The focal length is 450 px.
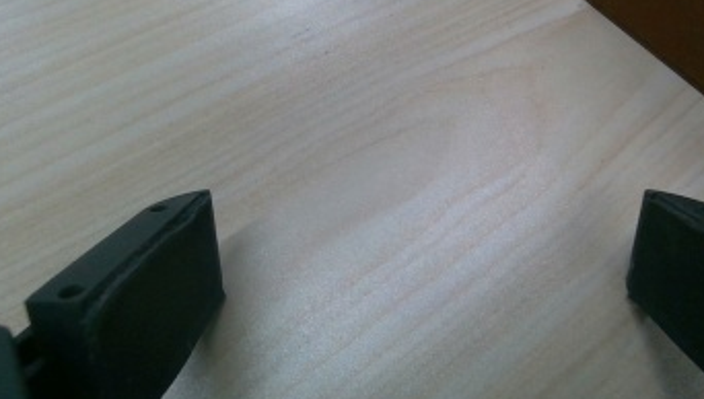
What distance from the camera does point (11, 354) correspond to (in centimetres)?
5.2

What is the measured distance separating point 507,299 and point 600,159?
0.163 ft

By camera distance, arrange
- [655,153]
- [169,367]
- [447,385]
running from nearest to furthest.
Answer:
[169,367], [447,385], [655,153]

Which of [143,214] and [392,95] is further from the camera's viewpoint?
[392,95]

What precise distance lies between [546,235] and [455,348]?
0.04 metres

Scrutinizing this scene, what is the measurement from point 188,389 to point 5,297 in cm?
5.1

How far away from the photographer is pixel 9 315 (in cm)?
10.8

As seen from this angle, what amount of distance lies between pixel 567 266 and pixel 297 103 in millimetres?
85

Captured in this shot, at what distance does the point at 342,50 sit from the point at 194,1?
0.05 m

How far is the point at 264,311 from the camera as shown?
108 millimetres

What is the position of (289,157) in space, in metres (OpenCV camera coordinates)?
(-0.017, -0.012, 0.123)

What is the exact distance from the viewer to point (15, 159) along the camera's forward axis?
4.85 inches

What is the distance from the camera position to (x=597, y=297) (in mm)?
106

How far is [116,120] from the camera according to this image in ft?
0.42

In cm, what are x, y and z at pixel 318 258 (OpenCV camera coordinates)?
(-0.8, 1.4, 11.2)

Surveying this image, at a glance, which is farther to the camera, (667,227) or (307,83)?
(307,83)

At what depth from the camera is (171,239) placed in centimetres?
7.2

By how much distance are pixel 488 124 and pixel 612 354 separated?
0.218 ft

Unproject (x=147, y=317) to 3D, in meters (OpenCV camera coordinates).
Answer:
(-0.029, 0.017, 0.066)

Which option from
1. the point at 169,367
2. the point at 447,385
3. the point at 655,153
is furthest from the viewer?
the point at 655,153

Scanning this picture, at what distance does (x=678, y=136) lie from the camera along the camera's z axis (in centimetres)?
12.2

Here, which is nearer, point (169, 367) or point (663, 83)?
point (169, 367)

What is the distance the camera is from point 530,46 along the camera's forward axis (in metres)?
0.14
